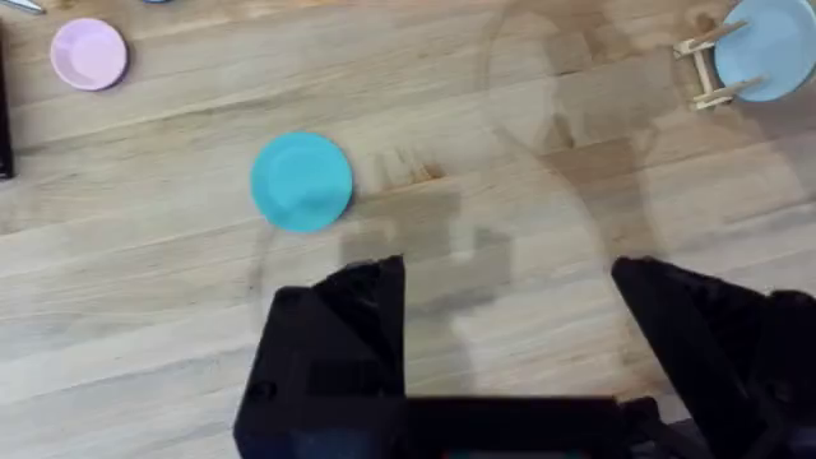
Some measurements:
Operator: Tell me if the turquoise plate at [301, 181] is wider than 6 inches. Return a boolean.
Robot: False
Operator: What's the z-distance of the small pink dish at [89, 54] from the camera? A rough figure will do. Tell me briefly.
Robot: Roughly 21 inches.
Operator: i need the depth for the turquoise plate at [301, 181]
A rough figure will do. Tell me briefly.
Robot: 21 inches, roughly.
